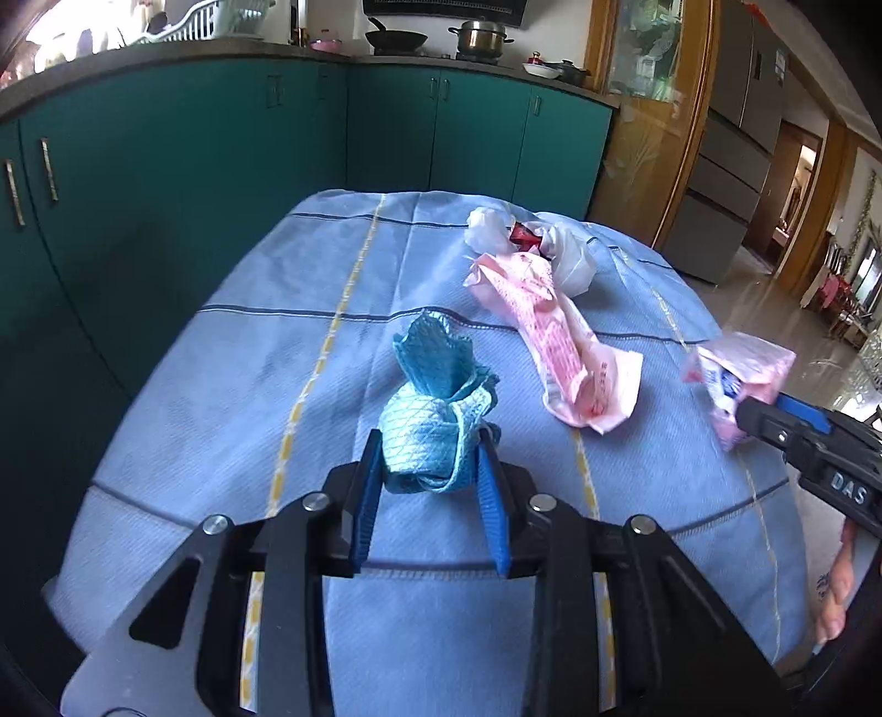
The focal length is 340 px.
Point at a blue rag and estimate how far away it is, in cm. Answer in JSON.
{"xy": [435, 419], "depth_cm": 11.5}
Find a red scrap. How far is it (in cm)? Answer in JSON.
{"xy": [523, 236], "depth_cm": 25.1}
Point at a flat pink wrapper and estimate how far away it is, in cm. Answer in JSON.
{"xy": [556, 342], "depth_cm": 16.1}
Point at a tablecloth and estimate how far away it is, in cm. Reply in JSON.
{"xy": [248, 353], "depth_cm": 20.4}
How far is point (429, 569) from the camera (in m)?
0.125
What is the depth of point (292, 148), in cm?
88.4
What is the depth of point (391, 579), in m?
0.121
